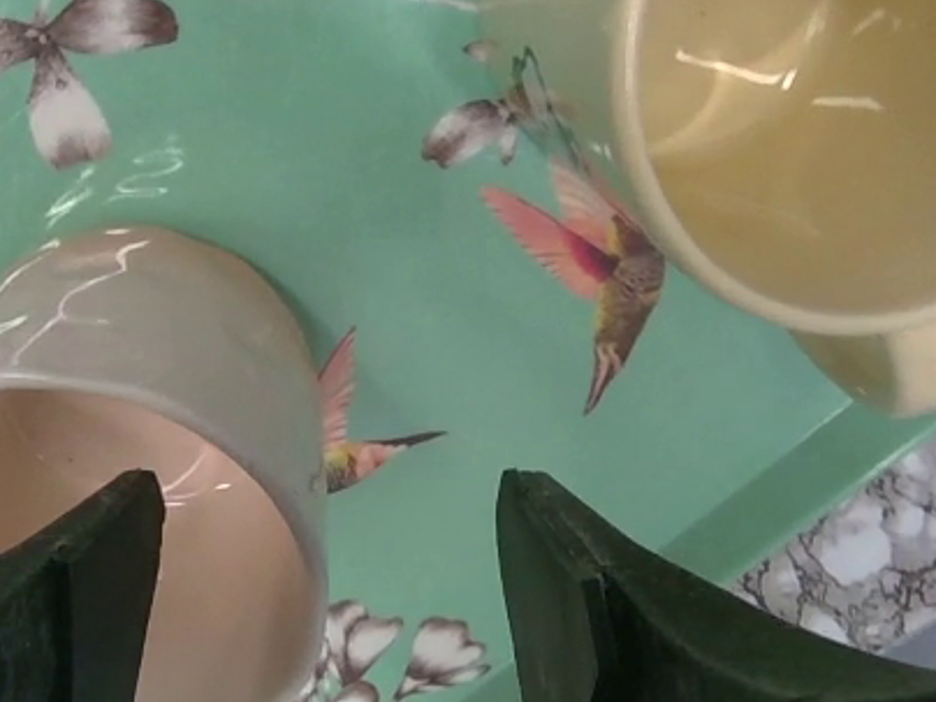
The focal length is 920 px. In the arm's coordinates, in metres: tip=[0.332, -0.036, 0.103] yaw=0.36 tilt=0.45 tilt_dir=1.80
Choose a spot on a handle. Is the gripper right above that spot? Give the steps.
Handle: pixel (913, 369)
Going straight down, the gripper lands at: (315, 304)
Offset right in the picture: about 0.097 m
Offset up in the picture: about 0.018 m (measured parallel to the ground, though from here the point appears below the landing spot)
Picture right, in the arm's axes = (cos(yaw), sin(yaw)) = (cos(0.36), sin(0.36)) = (0.936, 0.352)
Picture up, in the arm's axes = (-sin(yaw), cos(yaw)) = (-0.352, 0.936)
Move = offset right * picture right + offset up * picture up = 0.097 * (0.936, 0.352) + 0.018 * (-0.352, 0.936) = (0.084, 0.051) m
Target = tip + move = (0.332, -0.036) + (0.084, 0.051) = (0.416, 0.015) m
Length of the move = sqrt(0.084^2 + 0.051^2) = 0.098 m
Lined up (within 0.02 m)? 0.098 >= 0.02, so no
